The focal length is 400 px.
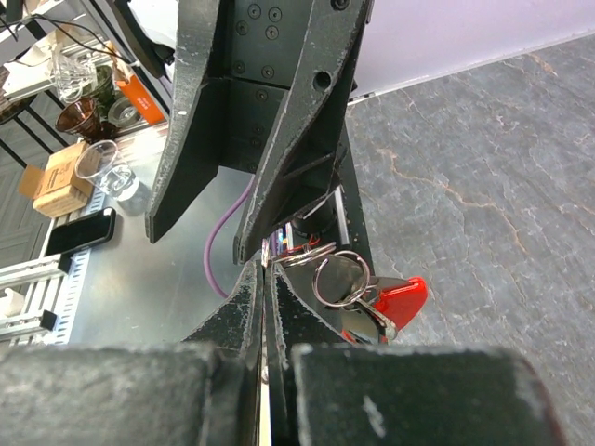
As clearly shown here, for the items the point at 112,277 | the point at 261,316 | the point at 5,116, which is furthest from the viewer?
the point at 5,116

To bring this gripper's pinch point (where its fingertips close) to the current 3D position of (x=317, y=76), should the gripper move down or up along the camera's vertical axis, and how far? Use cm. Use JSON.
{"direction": "up", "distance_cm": 7.8}

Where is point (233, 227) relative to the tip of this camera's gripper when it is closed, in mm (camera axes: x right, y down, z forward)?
(-93, -11, 504)

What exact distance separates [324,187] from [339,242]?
38.2 centimetres

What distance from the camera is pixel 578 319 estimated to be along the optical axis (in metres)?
0.45

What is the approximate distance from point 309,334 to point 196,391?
5.2 centimetres

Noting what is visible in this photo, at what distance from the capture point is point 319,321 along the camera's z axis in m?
0.09

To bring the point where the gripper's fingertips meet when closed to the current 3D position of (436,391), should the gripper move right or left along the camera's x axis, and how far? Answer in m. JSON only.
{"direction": "right", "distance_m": 0.024}

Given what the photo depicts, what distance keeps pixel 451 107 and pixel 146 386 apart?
712 mm

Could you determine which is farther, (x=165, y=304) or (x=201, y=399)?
(x=165, y=304)

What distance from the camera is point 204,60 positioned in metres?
0.17

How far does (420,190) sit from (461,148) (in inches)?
3.72

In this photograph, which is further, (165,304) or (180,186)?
(165,304)

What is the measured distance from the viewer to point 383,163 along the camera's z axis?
2.103 ft

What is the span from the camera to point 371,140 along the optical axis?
67.3cm

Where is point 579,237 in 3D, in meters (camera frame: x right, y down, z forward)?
(0.337, 0.017, 0.500)

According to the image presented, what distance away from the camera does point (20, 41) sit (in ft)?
1.90

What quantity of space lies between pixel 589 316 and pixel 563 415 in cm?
11.2

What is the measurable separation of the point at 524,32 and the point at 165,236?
28.02 inches

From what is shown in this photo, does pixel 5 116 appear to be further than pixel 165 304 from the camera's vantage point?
Yes

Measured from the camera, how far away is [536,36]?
0.71 m

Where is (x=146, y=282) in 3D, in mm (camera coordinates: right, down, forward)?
(-248, 97, 642)

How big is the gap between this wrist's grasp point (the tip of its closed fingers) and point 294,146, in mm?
53

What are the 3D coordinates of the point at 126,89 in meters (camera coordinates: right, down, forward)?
(-0.343, -0.269, 0.782)

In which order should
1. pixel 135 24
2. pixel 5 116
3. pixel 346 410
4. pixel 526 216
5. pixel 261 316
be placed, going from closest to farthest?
pixel 346 410 → pixel 261 316 → pixel 135 24 → pixel 526 216 → pixel 5 116

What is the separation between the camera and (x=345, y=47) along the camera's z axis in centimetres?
16.0

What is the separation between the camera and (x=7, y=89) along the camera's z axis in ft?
3.67
